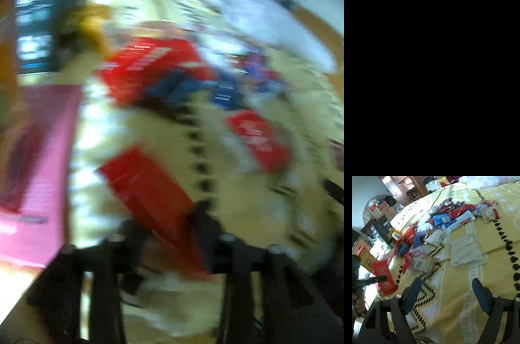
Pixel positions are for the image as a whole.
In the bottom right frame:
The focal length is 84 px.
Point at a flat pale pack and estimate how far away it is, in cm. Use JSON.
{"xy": [466, 251], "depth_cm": 18.0}
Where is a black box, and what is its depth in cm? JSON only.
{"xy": [381, 227], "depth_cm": 31.5}
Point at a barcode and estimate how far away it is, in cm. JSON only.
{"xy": [421, 263], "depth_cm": 19.1}
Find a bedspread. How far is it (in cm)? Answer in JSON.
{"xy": [508, 261], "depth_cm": 13.0}
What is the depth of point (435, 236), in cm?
25.3
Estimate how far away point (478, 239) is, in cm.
19.2
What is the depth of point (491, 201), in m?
0.233
